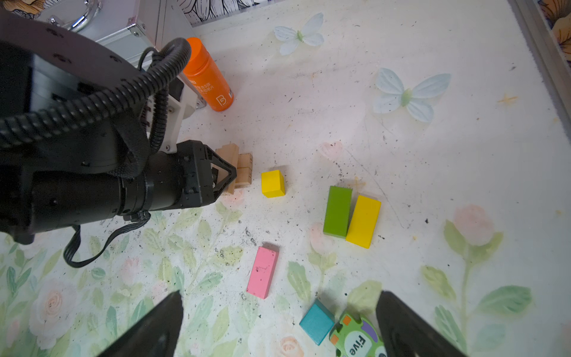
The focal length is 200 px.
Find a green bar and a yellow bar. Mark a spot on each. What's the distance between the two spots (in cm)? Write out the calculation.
Green bar: at (336, 225), depth ≈ 25.8 cm
Yellow bar: at (367, 207), depth ≈ 26.7 cm
Offset across the image ≈ 4.9 cm
Depth offset = 26.7 − 25.8 = 0.9 cm
Total distance = √(offset across the image² + depth offset²) = √(4.9² + 0.9²) = 5.0 cm
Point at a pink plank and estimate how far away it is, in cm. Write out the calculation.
Position in the image: (266, 257)
Opposite edges: (251, 270), (272, 275)
Size in the image = √((272 − 251)² + (275 − 270)²) = 22 px
Actual size ≈ 3.0 cm
Distance from the camera = focal length × actual size / size in the image = 200 × 3.0 / 22 = 27.3 cm
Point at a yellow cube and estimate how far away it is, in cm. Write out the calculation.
Position in the image: (272, 179)
Opposite edges: (261, 185), (284, 182)
Size in the image = √((284 − 261)² + (185 − 182)²) = 23 px
Actual size ≈ 3.4 cm
Distance from the camera = focal length × actual size / size in the image = 200 × 3.4 / 23 = 29.6 cm
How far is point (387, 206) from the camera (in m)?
0.276
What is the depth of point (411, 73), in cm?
32.3
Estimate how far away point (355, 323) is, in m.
0.231
